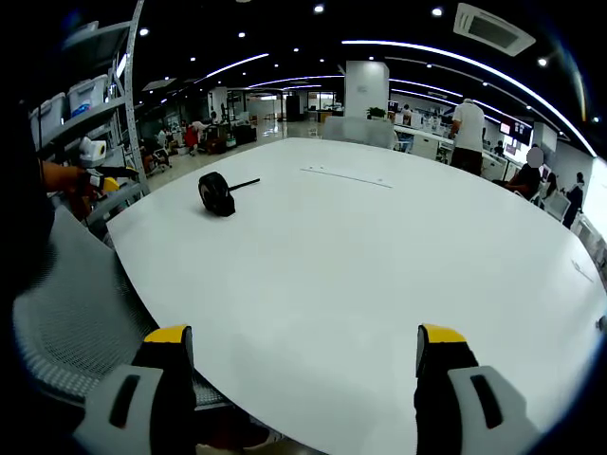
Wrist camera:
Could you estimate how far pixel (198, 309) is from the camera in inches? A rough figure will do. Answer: 9 inches or so.
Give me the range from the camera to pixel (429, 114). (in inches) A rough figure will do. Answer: I'd say 176 inches.
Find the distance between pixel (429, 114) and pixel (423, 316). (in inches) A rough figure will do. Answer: Looks like 266 inches.
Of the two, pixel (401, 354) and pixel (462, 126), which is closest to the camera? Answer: Pixel (401, 354) is closer.
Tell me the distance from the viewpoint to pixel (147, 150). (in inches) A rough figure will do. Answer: Approximately 119 inches.
